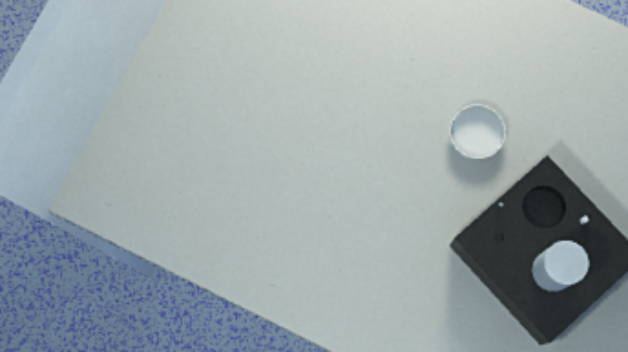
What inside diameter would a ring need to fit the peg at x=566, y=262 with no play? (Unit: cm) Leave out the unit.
5
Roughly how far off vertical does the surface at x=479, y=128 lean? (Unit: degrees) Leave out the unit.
90
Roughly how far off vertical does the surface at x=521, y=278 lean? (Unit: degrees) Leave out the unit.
90
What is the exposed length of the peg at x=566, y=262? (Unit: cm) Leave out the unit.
7
